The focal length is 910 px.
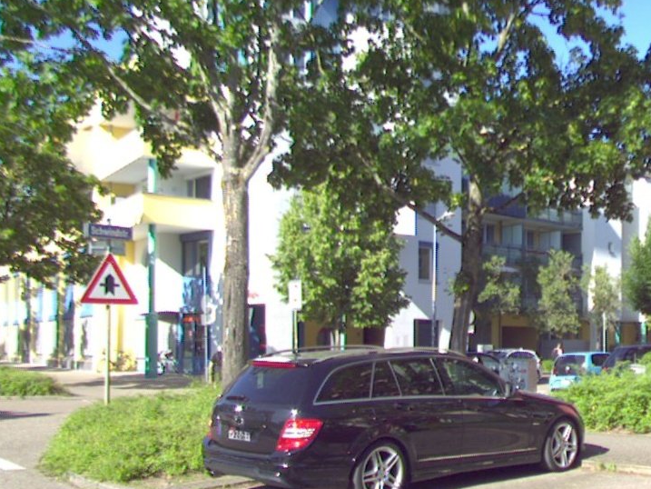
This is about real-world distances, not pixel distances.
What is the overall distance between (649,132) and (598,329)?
40.9 m

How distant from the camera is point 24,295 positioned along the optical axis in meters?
62.6

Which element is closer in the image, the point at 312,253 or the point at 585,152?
the point at 585,152

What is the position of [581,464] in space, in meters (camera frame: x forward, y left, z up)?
(10.08, -2.97, -2.48)

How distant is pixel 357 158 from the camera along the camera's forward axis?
59.7 feet

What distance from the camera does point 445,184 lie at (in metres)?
18.5

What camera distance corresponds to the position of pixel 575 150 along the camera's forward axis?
658 inches

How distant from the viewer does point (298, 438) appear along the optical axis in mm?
7912

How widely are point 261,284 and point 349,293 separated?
216 inches

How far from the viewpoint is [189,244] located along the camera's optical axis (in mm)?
44075

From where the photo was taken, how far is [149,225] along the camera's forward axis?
132ft

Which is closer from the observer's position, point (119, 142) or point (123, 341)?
point (119, 142)

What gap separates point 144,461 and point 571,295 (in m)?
50.1

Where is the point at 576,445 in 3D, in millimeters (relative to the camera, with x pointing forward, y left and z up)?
(10060, -2890, -2254)

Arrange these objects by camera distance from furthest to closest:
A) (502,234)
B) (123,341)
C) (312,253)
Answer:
(502,234)
(123,341)
(312,253)

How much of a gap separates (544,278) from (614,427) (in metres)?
36.0

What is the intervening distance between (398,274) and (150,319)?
449 inches

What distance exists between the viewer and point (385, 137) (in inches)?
681

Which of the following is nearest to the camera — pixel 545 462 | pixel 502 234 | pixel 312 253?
pixel 545 462

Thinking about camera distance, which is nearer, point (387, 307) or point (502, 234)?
point (387, 307)

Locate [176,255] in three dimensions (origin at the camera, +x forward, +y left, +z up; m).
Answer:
(43.57, 6.62, -0.58)

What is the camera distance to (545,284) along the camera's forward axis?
48.3 meters

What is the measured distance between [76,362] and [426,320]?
18.3 meters
